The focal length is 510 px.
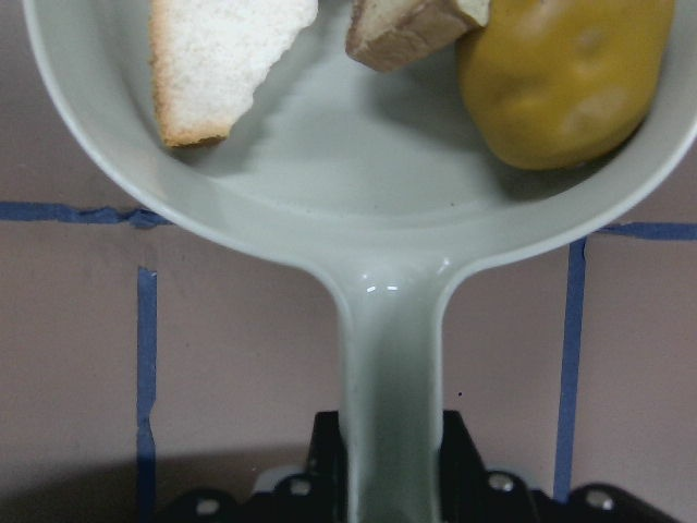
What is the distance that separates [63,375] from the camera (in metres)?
0.277

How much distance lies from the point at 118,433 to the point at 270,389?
3.44 inches

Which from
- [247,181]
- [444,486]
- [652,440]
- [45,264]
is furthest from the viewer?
[652,440]

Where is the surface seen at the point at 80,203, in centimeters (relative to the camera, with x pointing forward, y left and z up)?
(27.2, 14.6, 3.1)

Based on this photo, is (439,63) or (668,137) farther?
(439,63)

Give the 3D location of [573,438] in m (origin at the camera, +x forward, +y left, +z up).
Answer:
(0.293, -0.129, -0.103)

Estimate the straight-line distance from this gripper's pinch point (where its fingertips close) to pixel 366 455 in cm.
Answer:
2.9

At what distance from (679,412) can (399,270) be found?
249 mm

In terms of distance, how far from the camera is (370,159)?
0.192 metres

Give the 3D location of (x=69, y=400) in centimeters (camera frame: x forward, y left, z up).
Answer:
(27.8, 15.5, -7.6)

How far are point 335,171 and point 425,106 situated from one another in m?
0.042

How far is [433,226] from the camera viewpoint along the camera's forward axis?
0.589 ft

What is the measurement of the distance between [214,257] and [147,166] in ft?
0.413

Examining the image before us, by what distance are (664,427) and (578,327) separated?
80 millimetres

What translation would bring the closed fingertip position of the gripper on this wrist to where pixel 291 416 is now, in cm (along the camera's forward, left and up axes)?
(12.4, 4.5, -2.9)

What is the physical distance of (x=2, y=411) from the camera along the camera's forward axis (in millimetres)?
276

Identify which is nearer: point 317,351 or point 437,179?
point 437,179

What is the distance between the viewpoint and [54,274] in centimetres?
27.3

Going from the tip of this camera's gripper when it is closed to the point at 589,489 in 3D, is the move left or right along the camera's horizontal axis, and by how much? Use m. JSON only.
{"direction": "right", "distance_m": 0.039}

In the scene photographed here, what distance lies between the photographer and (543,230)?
5.93 inches

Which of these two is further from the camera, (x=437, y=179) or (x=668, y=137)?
(x=437, y=179)

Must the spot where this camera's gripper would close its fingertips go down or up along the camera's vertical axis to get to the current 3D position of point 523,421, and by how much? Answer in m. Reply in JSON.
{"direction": "down", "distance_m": 0.034}

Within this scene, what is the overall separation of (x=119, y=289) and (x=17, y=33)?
0.145 metres

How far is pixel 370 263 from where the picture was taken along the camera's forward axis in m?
0.146

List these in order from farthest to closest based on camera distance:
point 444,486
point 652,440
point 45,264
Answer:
point 652,440 → point 45,264 → point 444,486

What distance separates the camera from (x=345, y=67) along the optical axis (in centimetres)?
19.0

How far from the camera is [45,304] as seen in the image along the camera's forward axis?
274mm
